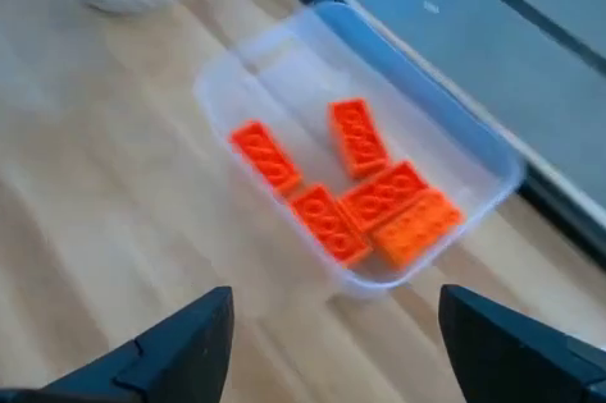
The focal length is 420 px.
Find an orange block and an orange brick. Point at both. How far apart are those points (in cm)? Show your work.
Orange block: at (314, 205), depth: about 31.2 cm
Orange brick: at (386, 193), depth: about 32.4 cm
Gap across the image: about 5.7 cm
Depth gap = 32.4 - 31.2 = 1.2 cm
Distance = sqrt(gap across the image^2 + depth gap^2) = sqrt(5.7^2 + 1.2^2) = 5.8 cm
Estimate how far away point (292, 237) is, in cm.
33.1
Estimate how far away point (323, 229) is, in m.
0.31
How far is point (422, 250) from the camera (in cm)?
32.9
